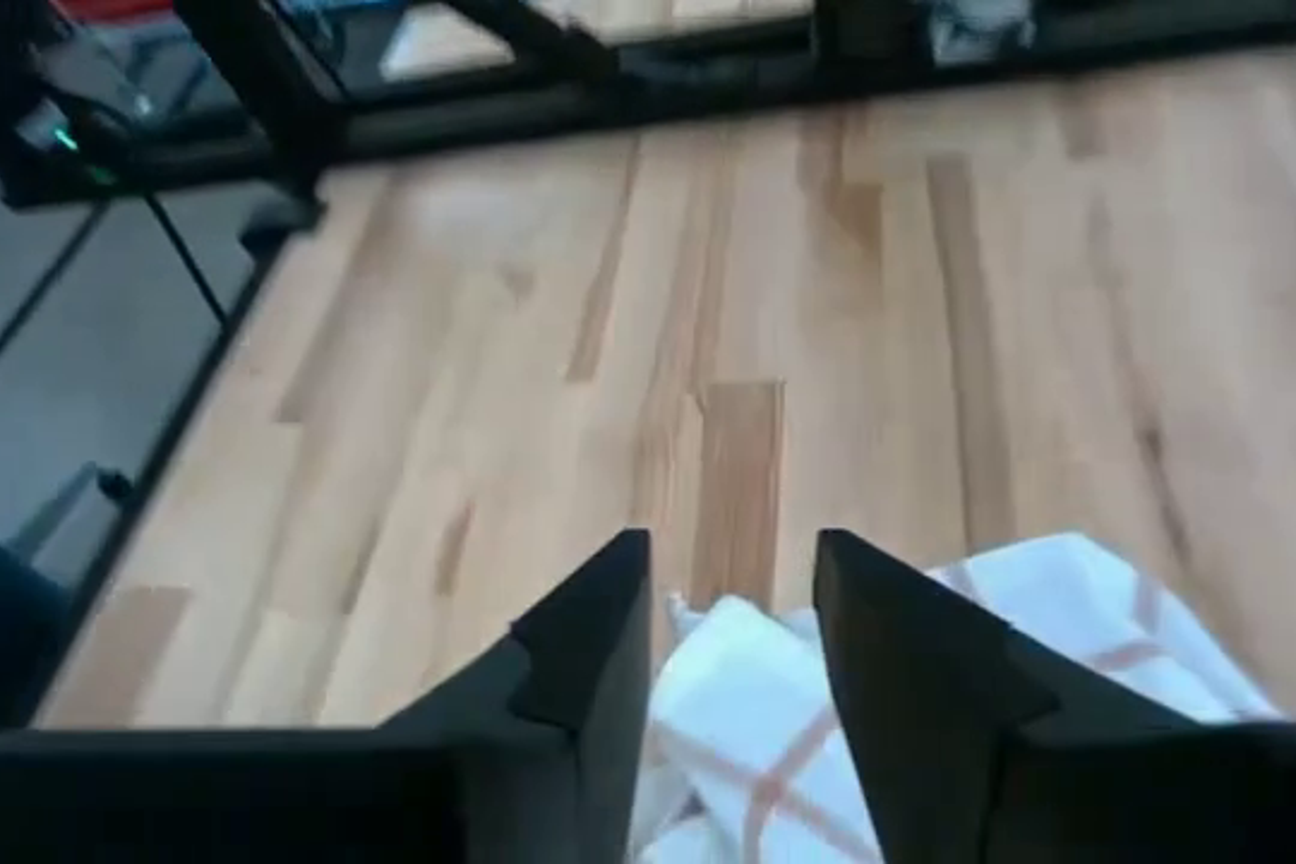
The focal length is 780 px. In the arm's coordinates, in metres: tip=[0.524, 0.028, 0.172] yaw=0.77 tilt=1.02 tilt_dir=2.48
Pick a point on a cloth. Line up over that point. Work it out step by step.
Cloth: pixel (750, 795)
Going straight down, the gripper lands at: (818, 811)
Error right in the picture ≈ -0.021 m
Error up in the picture ≈ 0.005 m
Picture right, in the arm's axes = (cos(yaw), sin(yaw)) = (cos(0.77), sin(0.77)) = (0.718, 0.696)
Picture up, in the arm's axes = (-sin(yaw), cos(yaw)) = (-0.696, 0.718)
Move = error right * picture right + error up * picture up = -0.021 * (0.718, 0.696) + 0.005 * (-0.696, 0.718) = (-0.019, -0.011) m
New position = tip + move = (0.524, 0.028) + (-0.019, -0.011) = (0.505, 0.017) m
Distance to move = sqrt((-0.019)^2 + (-0.011)^2) = 0.022 m
Lined up to begin with (within 0.02 m)? 0.022 >= 0.02, so no
